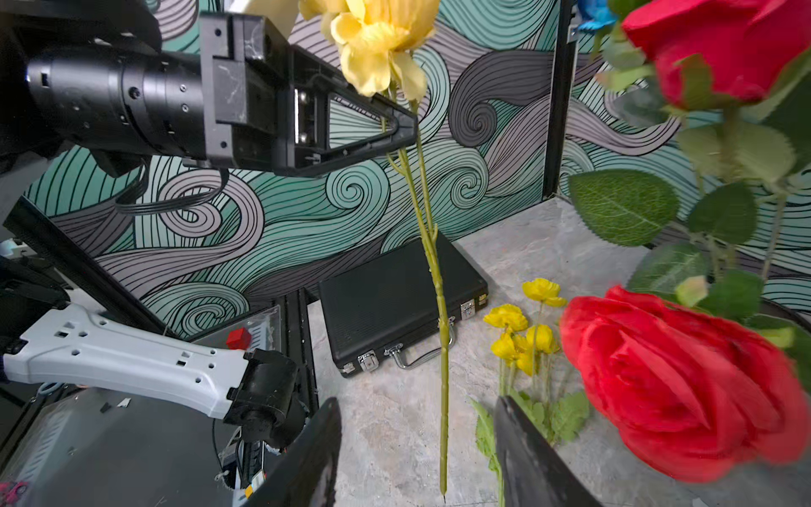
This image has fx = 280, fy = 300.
What's the sideways direction that gets the gripper in line with the black case at x=378, y=300?

left

Relative to the black case at x=378, y=300, where is the shiny metal handle at x=395, y=351 along the camera's left/right, up/down and forward/back axes? (in cm) Count right and down and forward as positive.

3.5, 7.5, -4.6

